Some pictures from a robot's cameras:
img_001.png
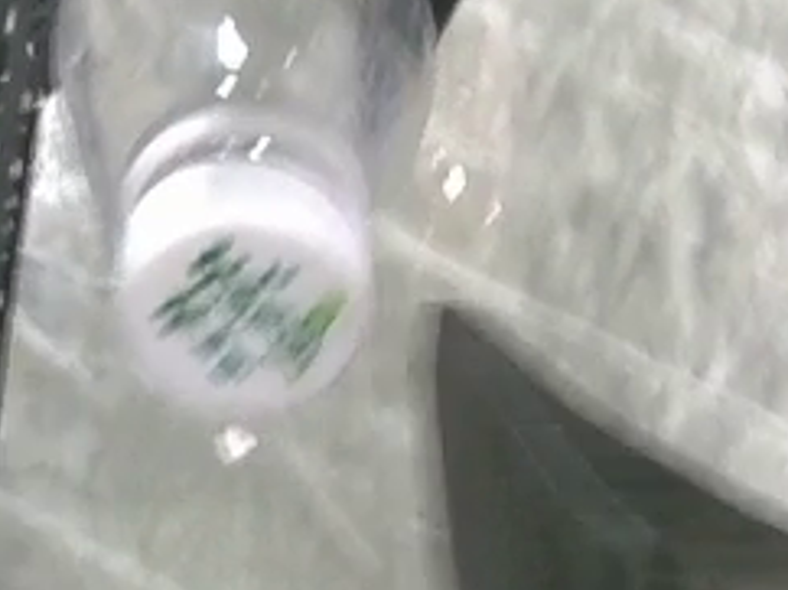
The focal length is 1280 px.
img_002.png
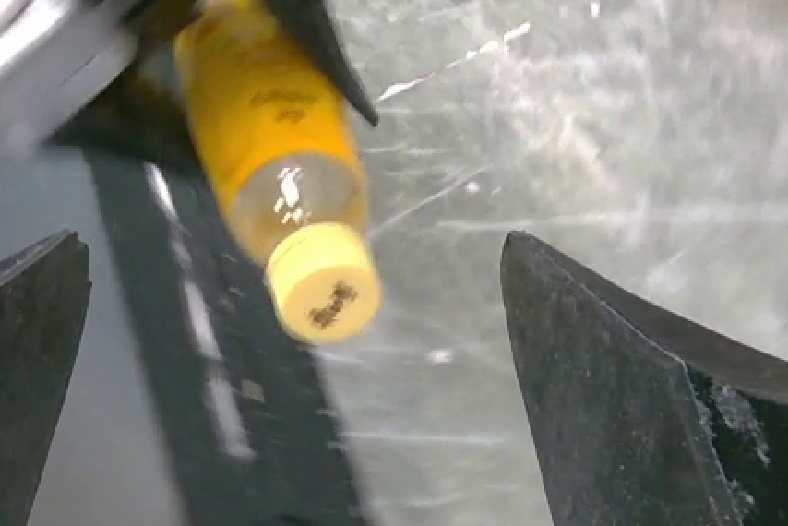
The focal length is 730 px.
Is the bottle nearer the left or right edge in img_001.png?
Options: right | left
left
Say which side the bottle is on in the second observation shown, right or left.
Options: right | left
left
